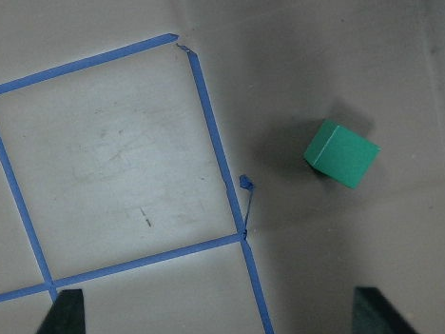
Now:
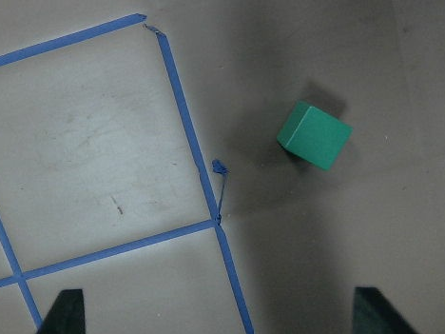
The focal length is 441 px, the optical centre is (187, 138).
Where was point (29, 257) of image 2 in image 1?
[60, 265]
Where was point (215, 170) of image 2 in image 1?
[242, 186]
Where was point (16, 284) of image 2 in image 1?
[47, 292]
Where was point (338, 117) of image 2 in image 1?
[366, 136]
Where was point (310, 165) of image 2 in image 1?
[336, 182]
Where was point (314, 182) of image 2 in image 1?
[340, 199]
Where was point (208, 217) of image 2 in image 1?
[234, 231]
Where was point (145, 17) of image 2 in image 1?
[176, 37]
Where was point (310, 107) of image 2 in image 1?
[338, 126]
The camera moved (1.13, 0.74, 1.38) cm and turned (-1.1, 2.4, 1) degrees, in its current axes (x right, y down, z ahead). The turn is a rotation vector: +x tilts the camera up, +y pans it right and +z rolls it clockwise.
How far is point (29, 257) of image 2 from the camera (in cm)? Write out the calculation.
In image 1: (60, 265)
Lens distortion: small
With the camera's turn undone = (60, 265) rotated by (1.1, -2.4, -1) degrees = (43, 260)
Shift in x = 43 - 29 = 14 px
Pixels from centre = 43 - 187 = -144 px
Depth = (focal length · move right - pixels from centre · move ahead) / shift = (441 · 1.13 - (-144) · 1.38) / 14 = (498.33 - (-198.72)) / 14 = 697.05 / 14 = 49.8 cm
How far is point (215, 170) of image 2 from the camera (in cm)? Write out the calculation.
In image 1: (242, 186)
Lens distortion: small
With the camera's turn undone = (242, 186) rotated by (1.1, -2.4, -1) degrees = (224, 176)
Shift in x = 224 - 215 = 9 px, too small to triangulate
Estimated depth ≈ 48.5 cm
